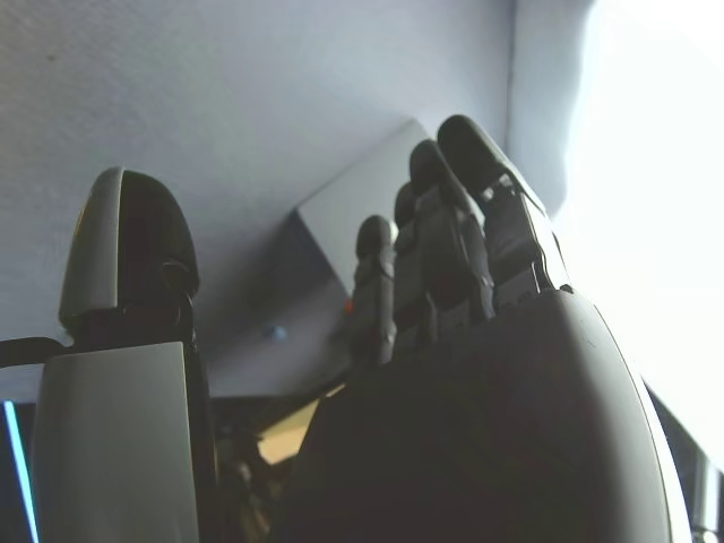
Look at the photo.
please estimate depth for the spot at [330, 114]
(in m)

Approx. 0.296 meters

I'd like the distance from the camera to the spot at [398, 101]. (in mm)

Approx. 323 millimeters

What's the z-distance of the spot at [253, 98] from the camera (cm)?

Approx. 25.1 centimeters

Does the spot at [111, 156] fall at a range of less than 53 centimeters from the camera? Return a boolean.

True

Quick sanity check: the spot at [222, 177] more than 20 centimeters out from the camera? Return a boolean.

True

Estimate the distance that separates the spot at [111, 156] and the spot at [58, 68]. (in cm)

Approx. 5.7 centimeters

